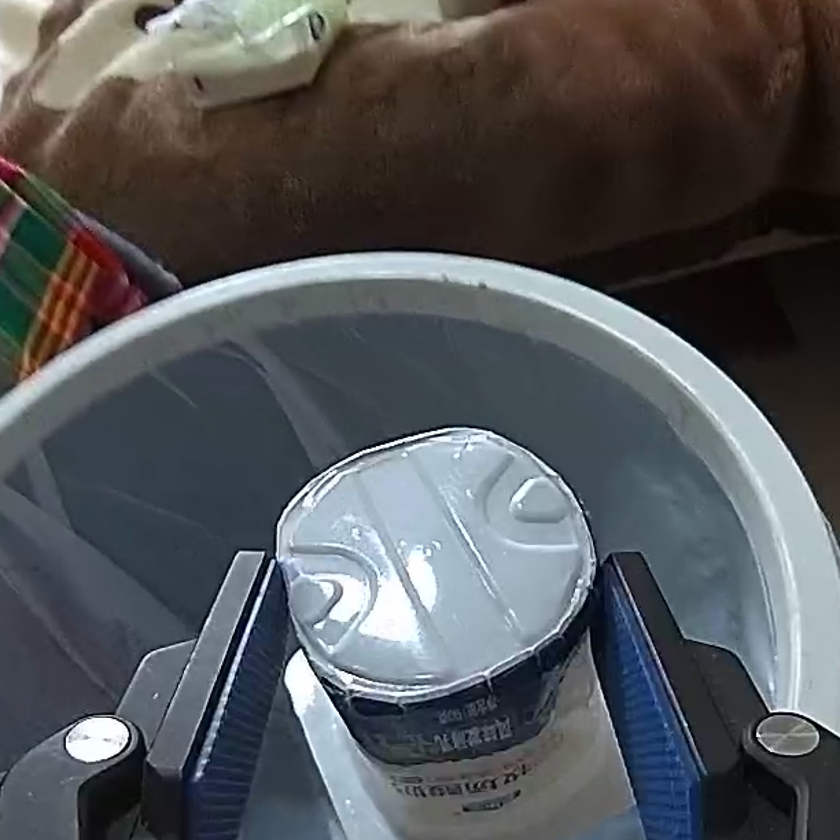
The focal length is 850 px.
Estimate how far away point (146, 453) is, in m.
0.265
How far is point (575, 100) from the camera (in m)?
0.541
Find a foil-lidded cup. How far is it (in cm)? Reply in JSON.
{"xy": [437, 557], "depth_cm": 11.3}
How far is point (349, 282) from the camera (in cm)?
25.3
